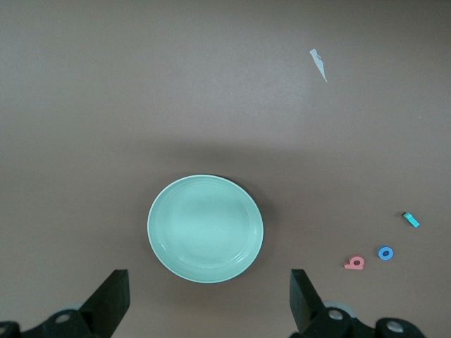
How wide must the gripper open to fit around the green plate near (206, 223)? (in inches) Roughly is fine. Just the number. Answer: 8
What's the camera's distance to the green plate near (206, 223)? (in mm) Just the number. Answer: 484
